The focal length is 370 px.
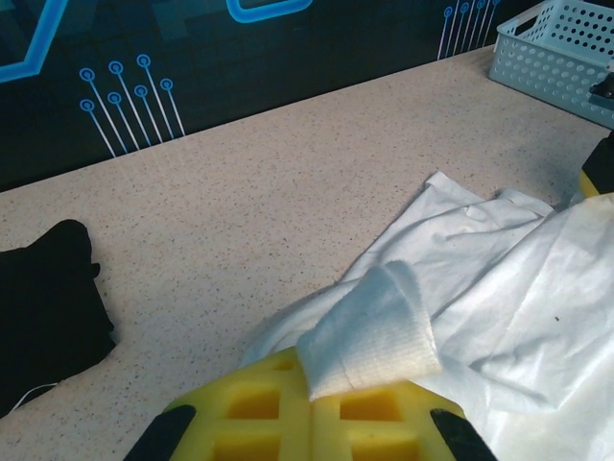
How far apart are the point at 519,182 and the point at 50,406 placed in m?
0.59

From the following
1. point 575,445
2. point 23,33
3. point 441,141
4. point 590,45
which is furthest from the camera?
point 590,45

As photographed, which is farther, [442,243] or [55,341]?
[442,243]

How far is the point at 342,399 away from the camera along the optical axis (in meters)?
0.07

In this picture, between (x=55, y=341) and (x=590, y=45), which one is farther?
(x=590, y=45)

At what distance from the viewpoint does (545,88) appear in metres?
0.60

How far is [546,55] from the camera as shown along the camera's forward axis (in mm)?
569

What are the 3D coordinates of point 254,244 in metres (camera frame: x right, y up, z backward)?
(-0.063, -0.017, -0.449)

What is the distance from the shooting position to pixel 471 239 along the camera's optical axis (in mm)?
410

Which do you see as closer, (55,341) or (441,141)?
(55,341)

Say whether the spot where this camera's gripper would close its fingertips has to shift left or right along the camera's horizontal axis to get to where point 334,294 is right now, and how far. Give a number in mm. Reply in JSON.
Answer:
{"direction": "right", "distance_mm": 27}

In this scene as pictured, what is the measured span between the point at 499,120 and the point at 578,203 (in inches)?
8.73

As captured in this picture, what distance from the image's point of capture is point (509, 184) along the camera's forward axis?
49.4 cm

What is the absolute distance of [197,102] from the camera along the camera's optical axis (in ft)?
1.87

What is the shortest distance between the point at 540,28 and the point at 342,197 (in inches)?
22.04

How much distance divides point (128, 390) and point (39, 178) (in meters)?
0.38

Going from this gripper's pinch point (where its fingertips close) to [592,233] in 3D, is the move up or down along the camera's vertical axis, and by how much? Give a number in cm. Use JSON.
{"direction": "up", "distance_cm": 3.0}

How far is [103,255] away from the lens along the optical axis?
1.464 ft

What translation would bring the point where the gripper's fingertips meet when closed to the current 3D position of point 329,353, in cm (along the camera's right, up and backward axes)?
(0.3, 1.0, 2.1)

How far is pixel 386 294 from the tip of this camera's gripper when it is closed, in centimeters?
3.4

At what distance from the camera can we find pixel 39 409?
0.34 m

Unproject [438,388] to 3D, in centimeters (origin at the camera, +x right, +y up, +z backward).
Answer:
(9.4, -11.3, -26.4)

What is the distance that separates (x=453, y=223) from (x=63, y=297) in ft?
1.38

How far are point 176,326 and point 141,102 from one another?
13.21 inches

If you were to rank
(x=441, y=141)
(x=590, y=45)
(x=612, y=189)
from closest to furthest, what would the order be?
(x=612, y=189), (x=441, y=141), (x=590, y=45)

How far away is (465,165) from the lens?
521 millimetres

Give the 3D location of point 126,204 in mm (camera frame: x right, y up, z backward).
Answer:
(-244, 35, -501)
